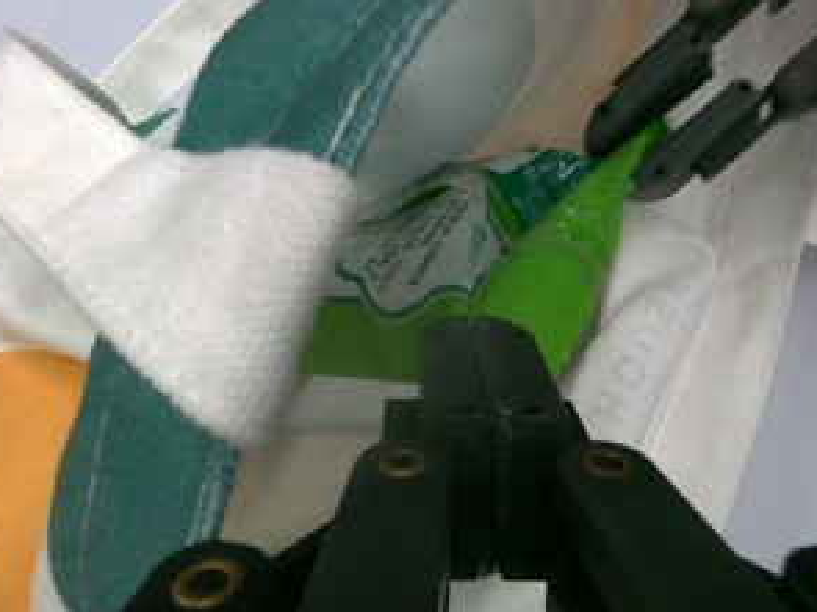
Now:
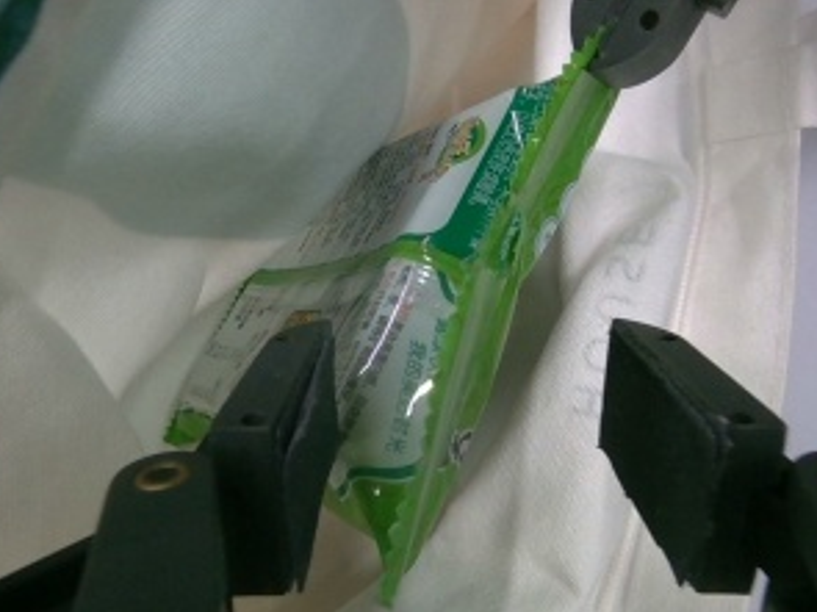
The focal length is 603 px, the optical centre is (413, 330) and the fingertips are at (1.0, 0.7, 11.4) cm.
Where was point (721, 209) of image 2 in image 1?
[727, 290]
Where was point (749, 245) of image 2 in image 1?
[745, 323]
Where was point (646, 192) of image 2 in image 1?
[687, 255]
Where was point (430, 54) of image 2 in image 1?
[522, 103]
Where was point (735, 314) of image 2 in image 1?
[725, 373]
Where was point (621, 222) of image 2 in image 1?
[662, 273]
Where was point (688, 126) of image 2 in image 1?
[715, 216]
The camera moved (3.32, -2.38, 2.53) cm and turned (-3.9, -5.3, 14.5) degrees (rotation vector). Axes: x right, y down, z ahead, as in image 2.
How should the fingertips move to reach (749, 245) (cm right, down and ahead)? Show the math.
Same point in image 1: (745, 323)
Lens distortion: small
With the camera's turn undone = (745, 323) rotated by (3.9, 5.3, -14.5) degrees = (806, 185)
Shift in y = 185 - 245 = -60 px
Pixels from centre = 185 - 330 = -145 px
Depth = (focal length * move down - pixels from centre * move ahead) / shift = (603 * (-2.38) - (-145) * 2.53) / (-60) = (-1435.14 - (-366.85)) / (-60) = -1068.29 / (-60) = 17.8 cm
Right of the camera = (x - centre x) * depth / focal length = (749 - 413) * 17.8 / 603 = 9.9 cm
Down from the camera = (y - centre y) * depth / focal length = (245 - 330) * 17.8 / 603 = -2.5 cm
From the fingertips = (right, down, depth) - fingertips = (9.9, -2.5, 17.8) - (1.0, 0.7, 11.4) = (8.9, -3.2, 6.4) cm
Between the fingers? no
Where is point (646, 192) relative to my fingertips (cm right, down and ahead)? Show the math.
Same point in image 1: (687, 255)
Lens distortion: small
With the camera's turn undone = (687, 255) rotated by (3.9, 5.3, -14.5) degrees = (726, 131)
Shift in x = 726 - 646 = 80 px
Pixels from centre = 726 - 413 = 313 px
Depth = (focal length * move right - pixels from centre * move ahead) / shift = (603 * 3.32 - 313 * 2.53) / 80 = (2001.96 - 791.89) / 80 = 1210.07 / 80 = 15.1 cm
Right of the camera = (x - centre x) * depth / focal length = (646 - 413) * 15.1 / 603 = 5.8 cm
Down from the camera = (y - centre y) * depth / focal length = (192 - 330) * 15.1 / 603 = -3.5 cm
From the fingertips = (right, down, depth) - fingertips = (5.8, -3.5, 15.1) - (1.0, 0.7, 11.4) = (4.8, -4.2, 3.7) cm
Between the fingers? no
